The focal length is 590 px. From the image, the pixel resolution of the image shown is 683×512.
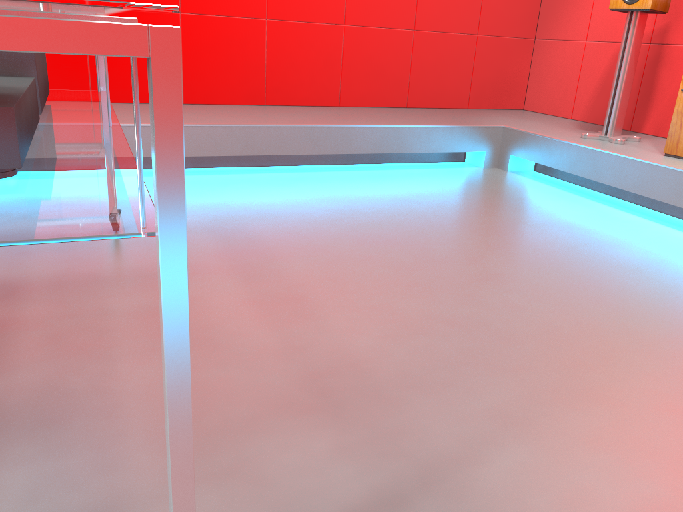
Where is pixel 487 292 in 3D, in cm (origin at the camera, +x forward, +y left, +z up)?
(174, -43, -11)

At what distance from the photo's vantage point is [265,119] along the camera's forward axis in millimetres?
3089

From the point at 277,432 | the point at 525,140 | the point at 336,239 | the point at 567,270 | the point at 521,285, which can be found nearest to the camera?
the point at 277,432

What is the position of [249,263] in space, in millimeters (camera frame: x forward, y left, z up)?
(1843, 286, -22)

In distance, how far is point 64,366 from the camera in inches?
48.4

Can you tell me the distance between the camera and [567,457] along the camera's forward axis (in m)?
1.05

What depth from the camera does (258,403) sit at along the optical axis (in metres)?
1.15

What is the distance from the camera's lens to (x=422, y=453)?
104cm

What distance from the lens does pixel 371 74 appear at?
3882 millimetres

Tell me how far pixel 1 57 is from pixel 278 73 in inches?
105

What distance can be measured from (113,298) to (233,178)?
143cm

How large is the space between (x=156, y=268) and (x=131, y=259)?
0.11m

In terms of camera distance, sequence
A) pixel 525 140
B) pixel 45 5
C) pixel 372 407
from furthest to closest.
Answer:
pixel 525 140 > pixel 372 407 > pixel 45 5

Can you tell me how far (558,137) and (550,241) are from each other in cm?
113

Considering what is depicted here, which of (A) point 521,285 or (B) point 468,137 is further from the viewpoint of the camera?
(B) point 468,137

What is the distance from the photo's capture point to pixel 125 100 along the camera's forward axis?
11.0 ft

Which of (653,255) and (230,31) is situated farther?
(230,31)

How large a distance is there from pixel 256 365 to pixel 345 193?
5.13 ft

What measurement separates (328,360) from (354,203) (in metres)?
1.35

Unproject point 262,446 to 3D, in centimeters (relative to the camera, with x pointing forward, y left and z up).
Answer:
(103, 14, -33)

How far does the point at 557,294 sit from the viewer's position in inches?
69.1

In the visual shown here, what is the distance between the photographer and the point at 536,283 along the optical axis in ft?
5.99

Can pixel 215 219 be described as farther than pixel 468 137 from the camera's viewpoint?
No
